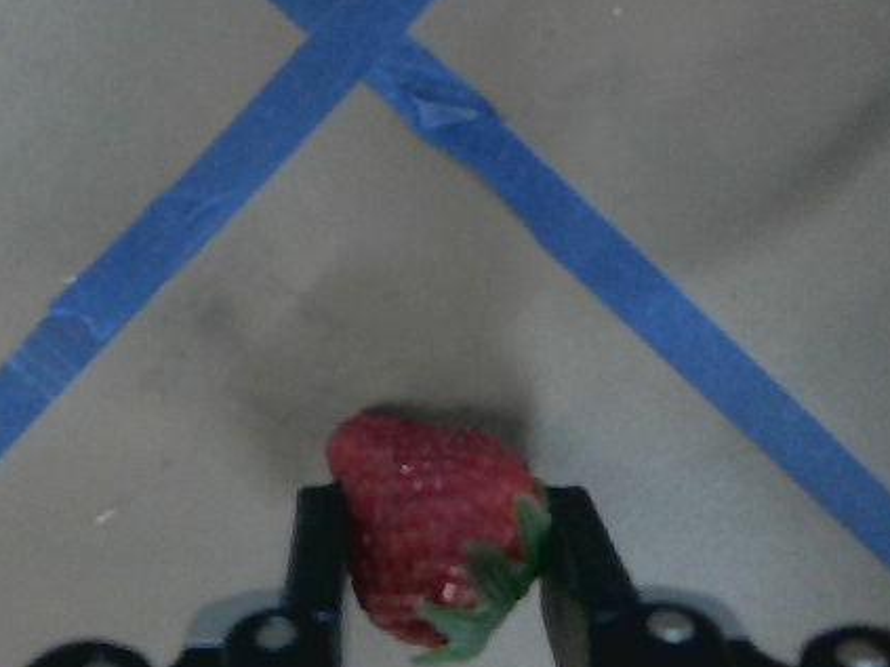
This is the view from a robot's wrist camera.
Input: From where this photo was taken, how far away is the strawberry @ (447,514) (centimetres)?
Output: About 13.6 centimetres.
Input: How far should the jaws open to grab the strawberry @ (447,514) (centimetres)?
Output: About 2.9 centimetres.
